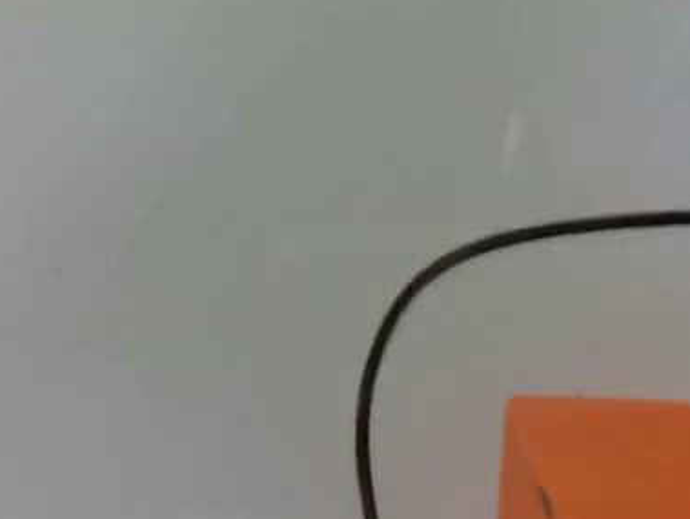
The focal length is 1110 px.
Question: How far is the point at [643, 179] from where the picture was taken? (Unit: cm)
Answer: About 15.9 centimeters

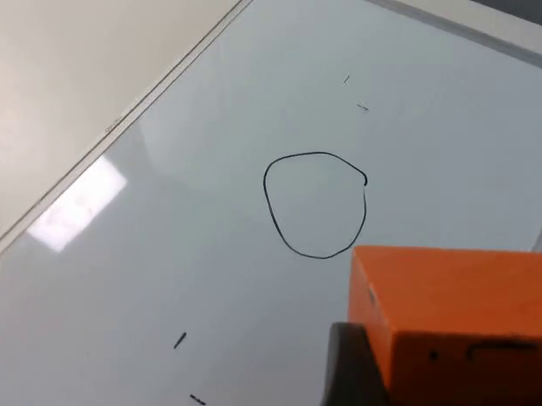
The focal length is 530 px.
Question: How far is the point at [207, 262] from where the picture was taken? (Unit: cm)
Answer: About 42.7 centimeters

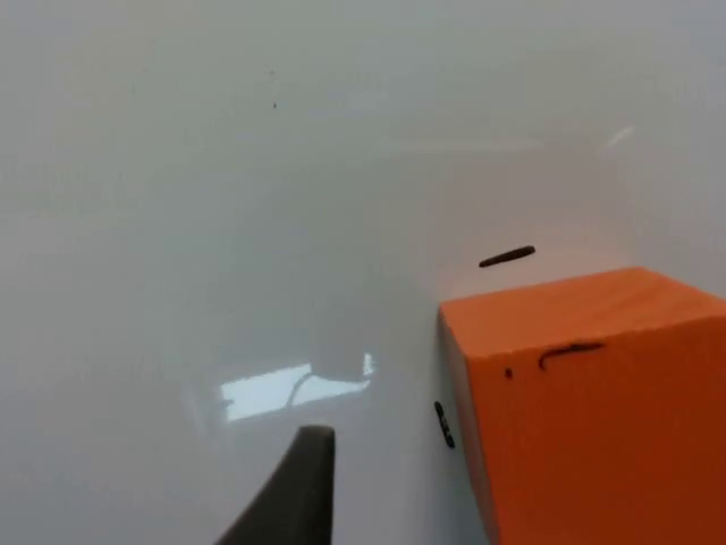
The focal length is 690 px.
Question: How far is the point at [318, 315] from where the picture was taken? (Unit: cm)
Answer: About 17.0 centimeters

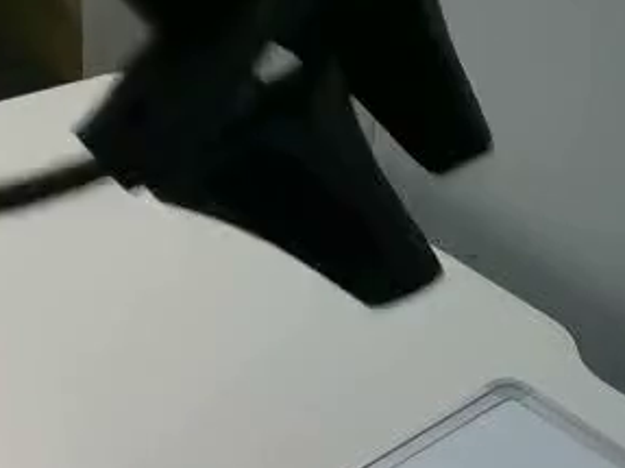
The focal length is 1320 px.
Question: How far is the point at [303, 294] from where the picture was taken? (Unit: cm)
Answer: About 91.3 centimeters

